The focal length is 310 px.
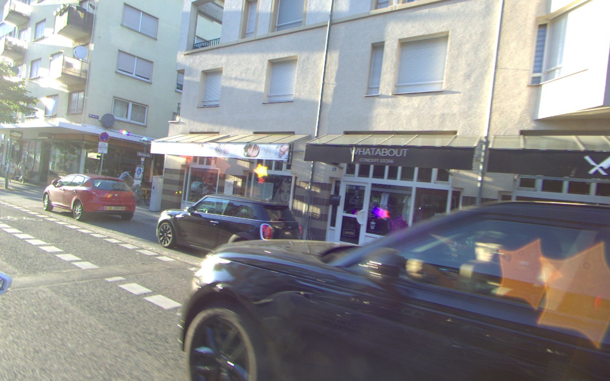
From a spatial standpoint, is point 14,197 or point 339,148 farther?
point 14,197

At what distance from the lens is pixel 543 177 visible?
7.16 m

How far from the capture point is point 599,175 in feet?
19.7

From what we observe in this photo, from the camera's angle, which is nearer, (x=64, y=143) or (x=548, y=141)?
(x=548, y=141)

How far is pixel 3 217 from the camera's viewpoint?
8.69 metres

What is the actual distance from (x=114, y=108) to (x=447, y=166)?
22.3 meters

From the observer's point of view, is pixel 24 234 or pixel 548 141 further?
pixel 548 141

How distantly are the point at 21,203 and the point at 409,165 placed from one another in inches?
577

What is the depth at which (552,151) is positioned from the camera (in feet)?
21.0

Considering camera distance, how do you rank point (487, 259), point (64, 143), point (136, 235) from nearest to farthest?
point (487, 259) < point (136, 235) < point (64, 143)

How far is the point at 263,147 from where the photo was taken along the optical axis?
411 inches

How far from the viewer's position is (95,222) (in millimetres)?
10062

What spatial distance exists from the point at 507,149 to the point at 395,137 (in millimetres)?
2864

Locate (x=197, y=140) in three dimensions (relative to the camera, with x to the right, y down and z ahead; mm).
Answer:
(-5090, -2626, 14601)

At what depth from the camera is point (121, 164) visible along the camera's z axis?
25.8 metres

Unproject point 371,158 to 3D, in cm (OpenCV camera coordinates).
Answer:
(174, -105, 842)

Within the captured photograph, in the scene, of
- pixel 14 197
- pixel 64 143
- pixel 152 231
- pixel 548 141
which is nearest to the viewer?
pixel 548 141

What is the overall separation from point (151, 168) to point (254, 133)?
46.4ft

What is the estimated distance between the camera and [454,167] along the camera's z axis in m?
7.34

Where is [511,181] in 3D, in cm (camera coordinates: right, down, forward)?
(514, -43, 786)

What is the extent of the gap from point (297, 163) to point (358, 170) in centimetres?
230

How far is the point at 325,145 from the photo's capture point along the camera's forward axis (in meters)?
9.15

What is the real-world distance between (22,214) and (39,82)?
2152 centimetres
